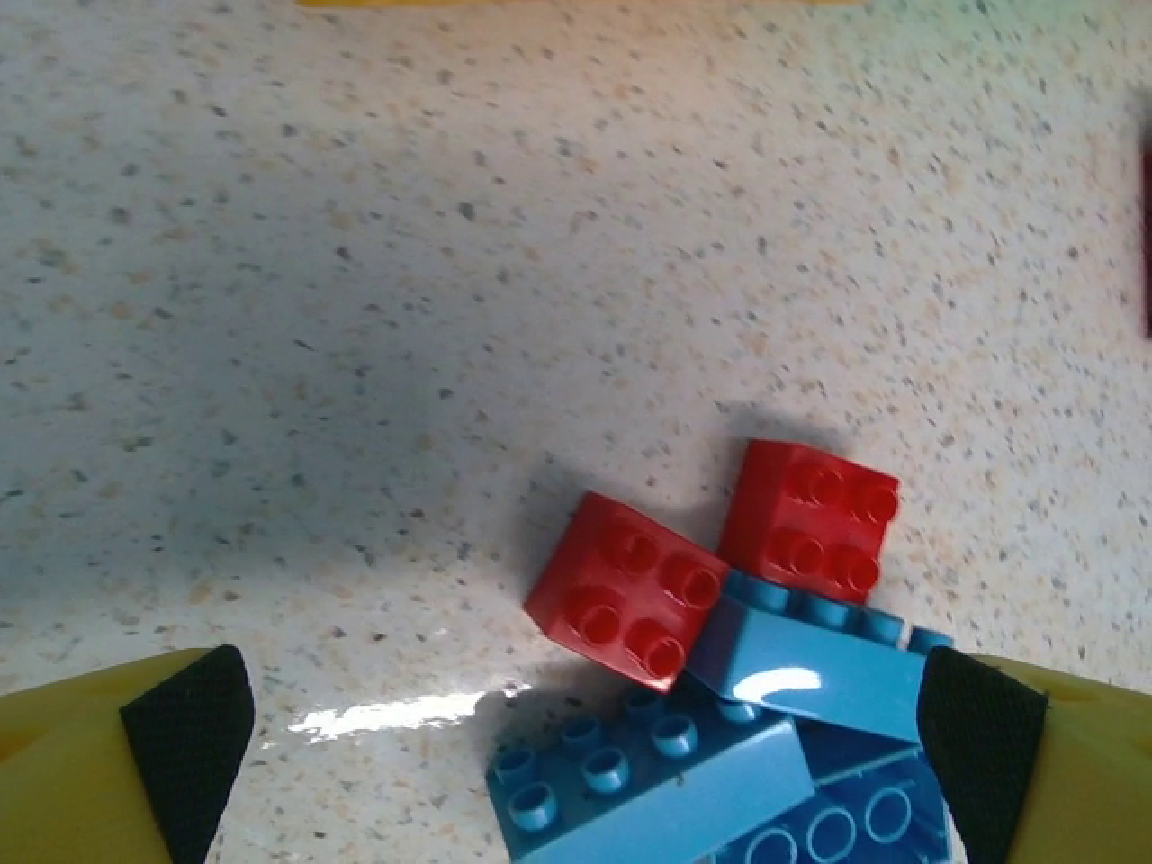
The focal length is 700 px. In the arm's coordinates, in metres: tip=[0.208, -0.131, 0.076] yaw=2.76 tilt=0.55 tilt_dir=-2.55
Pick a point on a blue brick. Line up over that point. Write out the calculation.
Blue brick: at (882, 814)
Spot straight below the gripper: (489, 577)
Gap right in the picture ≈ 0.089 m
Gap up in the picture ≈ -0.059 m
Picture right, in the arm's axes = (cos(yaw), sin(yaw)) = (cos(2.76), sin(2.76)) = (-0.928, 0.372)
Picture up, in the arm's axes = (-sin(yaw), cos(yaw)) = (-0.372, -0.928)
Move = gap right · picture right + gap up · picture up = 0.089 · (-0.928, 0.372) + (-0.059) · (-0.372, -0.928) = (-0.061, 0.088) m
Goal = tip + move = (0.208, -0.131) + (-0.061, 0.088) = (0.147, -0.043) m
Length of the move = √((-0.061)² + 0.088²) = 0.107 m
Lined up before moving (within 0.02 m)? 0.107 ≥ 0.02, so no
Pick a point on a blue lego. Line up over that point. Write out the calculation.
Blue lego: at (782, 648)
Spot straight below the gripper: (489, 577)
Gap right in the picture ≈ 0.055 m
Gap up in the picture ≈ -0.013 m
Picture right, in the arm's axes = (cos(yaw), sin(yaw)) = (cos(2.76), sin(2.76)) = (-0.928, 0.372)
Picture up, in the arm's axes = (-sin(yaw), cos(yaw)) = (-0.372, -0.928)
Move = gap right · picture right + gap up · picture up = 0.055 · (-0.928, 0.372) + (-0.013) · (-0.372, -0.928) = (-0.046, 0.033) m
Goal = tip + move = (0.208, -0.131) + (-0.046, 0.033) = (0.162, -0.098) m
Length of the move = √((-0.046)² + 0.033²) = 0.057 m
Lined up before moving (within 0.02 m)? 0.057 ≥ 0.02, so no
